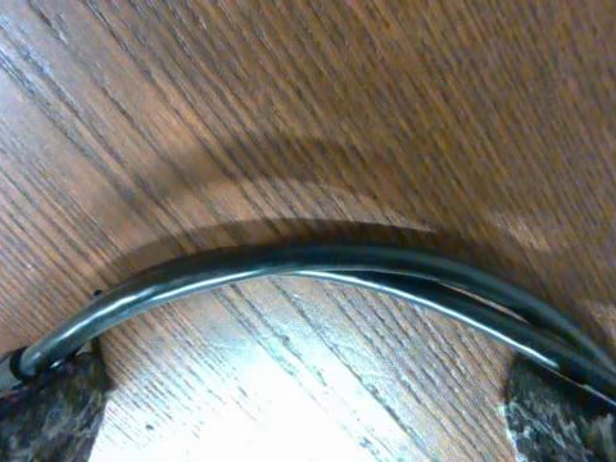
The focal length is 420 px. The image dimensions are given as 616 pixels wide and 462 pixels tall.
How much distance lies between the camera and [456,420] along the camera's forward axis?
0.102 metres

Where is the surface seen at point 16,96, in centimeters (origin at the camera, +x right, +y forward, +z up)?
(-5.4, 7.8, 2.5)

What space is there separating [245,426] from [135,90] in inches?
3.16

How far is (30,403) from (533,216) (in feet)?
0.324

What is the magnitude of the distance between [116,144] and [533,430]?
4.01 inches

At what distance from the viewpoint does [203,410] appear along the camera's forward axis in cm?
10.1

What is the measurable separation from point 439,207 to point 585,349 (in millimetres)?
47

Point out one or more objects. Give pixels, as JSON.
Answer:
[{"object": "glossy double strand", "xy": [326, 272]}]

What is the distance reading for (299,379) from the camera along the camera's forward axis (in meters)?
0.098

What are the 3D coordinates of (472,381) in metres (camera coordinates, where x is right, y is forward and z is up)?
(0.039, 0.098, -0.036)

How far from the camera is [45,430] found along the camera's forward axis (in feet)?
0.245

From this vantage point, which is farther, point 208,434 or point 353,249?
point 208,434

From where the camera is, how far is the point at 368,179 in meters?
0.081

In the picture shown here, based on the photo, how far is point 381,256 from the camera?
8.3cm

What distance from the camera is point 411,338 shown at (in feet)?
0.307

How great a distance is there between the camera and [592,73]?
74 mm
